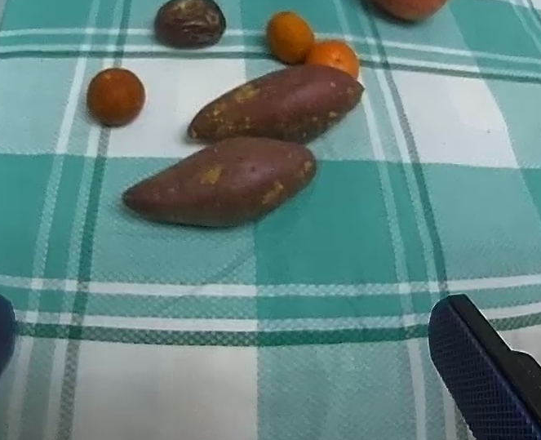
**For this image, determine the depth of the surface at [173, 333].**
Somewhere near 21.4 centimeters.

**What's the z-distance of the surface at [43, 211] from the camera?**
23.3 centimeters.

**Depth difference? the surface at [484, 144] vs. the surface at [257, 236].**
Roughly 5.1 centimeters.

**Say the depth of the surface at [59, 324].**
I'd say 20.7 centimeters.

**How far is the surface at [38, 113] from where the picture was taken?**
26.2 centimeters, roughly.

**Work out how far the surface at [281, 274] is from the camera's viewpoint.**
Close to 23.4 centimeters.

**What is the distance between the surface at [173, 333] and the surface at [43, 211], measured point to point?**
About 9.0 centimeters apart.

